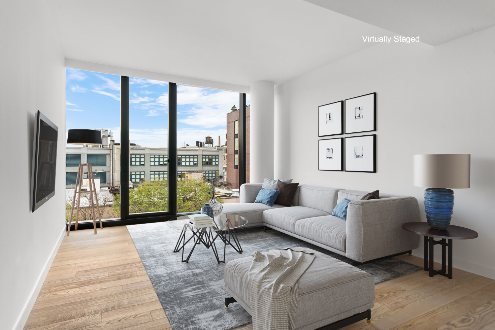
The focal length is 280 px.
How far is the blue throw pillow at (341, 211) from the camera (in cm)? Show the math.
Opposite edges: (345, 198), (338, 217)
Physical span ~ 26.3 cm
Span in the image = sqrt((345 - 338)**2 + (217 - 198)**2) = 20 px
Depth = focal length * physical span / span in the image = 280 * 26.3 / 20 = 368.2 cm
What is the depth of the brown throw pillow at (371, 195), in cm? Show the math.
Opposite edges: (360, 199), (379, 197)
Physical span ~ 22.6 cm
Span in the image = sqrt((379 - 360)**2 + (199 - 197)**2) = 19 px
Depth = focal length * physical span / span in the image = 280 * 22.6 / 19 = 333.1 cm
